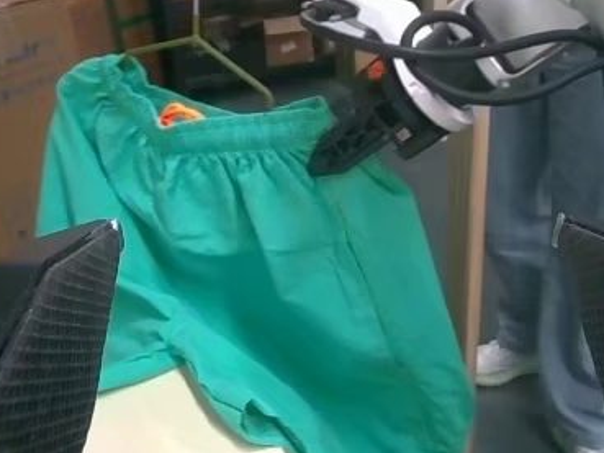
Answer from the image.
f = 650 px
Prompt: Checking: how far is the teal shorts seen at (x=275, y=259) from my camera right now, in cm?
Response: 43.7 cm.

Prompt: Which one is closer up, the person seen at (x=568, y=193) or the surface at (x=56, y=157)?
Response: The surface at (x=56, y=157).

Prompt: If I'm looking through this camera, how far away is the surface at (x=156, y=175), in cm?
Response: 45.9 cm.

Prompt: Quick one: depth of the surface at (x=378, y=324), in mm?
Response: 441 mm.

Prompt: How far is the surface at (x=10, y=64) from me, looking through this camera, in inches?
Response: 41.0 in.

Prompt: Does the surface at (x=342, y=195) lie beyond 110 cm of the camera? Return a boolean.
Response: False

